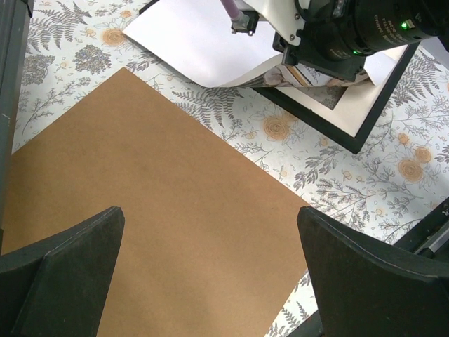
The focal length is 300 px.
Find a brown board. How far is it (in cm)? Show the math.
Position in the image: (210, 269)
Edge pixels: (30, 141), (271, 320)
Size in the image = √((271 − 30)² + (320 − 141)²) = 300 px
Actual size ≈ 39.9 cm
Distance = focal length × actual size ÷ size in the image = 300 × 39.9 ÷ 300 = 39.9 cm
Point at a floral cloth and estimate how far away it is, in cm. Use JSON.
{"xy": [439, 135], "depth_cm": 50.1}
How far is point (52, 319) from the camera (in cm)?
8.3
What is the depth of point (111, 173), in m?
0.414
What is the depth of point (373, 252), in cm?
8.6
